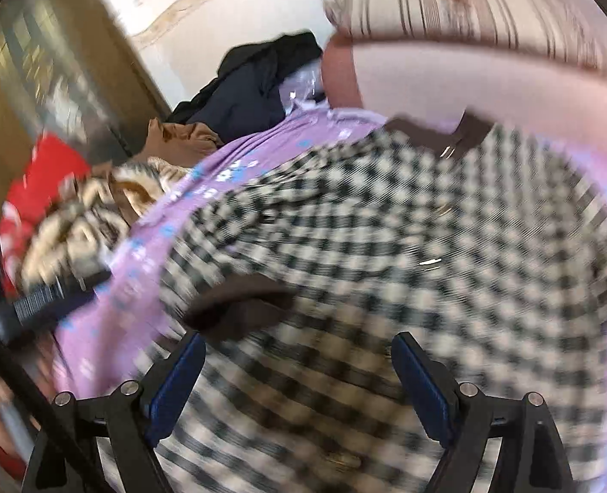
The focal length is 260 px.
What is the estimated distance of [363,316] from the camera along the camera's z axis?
183mm

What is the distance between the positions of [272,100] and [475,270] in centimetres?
54.7

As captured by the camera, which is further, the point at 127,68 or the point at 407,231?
the point at 127,68

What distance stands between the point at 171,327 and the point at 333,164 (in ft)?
0.908

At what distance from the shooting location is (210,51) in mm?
773

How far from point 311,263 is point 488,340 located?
0.550ft

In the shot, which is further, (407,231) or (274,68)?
(274,68)

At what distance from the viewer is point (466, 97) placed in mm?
355

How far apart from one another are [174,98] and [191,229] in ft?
3.556

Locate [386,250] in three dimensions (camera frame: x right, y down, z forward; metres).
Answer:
(0.070, 0.003, 0.216)

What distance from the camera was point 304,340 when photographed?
0.184 metres

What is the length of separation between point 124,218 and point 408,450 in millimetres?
562

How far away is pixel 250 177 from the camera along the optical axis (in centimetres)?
43.8

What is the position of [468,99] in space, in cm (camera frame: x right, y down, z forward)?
(29.9, -27.2, 35.5)

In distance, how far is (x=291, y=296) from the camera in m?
0.221

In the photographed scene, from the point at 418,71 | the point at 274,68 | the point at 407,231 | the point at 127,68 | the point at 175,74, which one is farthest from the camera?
the point at 175,74

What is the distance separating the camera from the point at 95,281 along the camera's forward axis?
18.6 centimetres

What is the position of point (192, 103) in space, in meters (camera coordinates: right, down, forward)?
(-0.322, -0.424, 0.646)

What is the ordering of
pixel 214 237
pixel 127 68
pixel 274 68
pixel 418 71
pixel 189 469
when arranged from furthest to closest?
pixel 127 68, pixel 274 68, pixel 418 71, pixel 214 237, pixel 189 469

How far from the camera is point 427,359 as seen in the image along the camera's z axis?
84 millimetres

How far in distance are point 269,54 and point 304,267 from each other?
66.8cm

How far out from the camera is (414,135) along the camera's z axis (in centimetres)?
32.2

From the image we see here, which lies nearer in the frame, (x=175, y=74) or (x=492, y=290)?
(x=492, y=290)
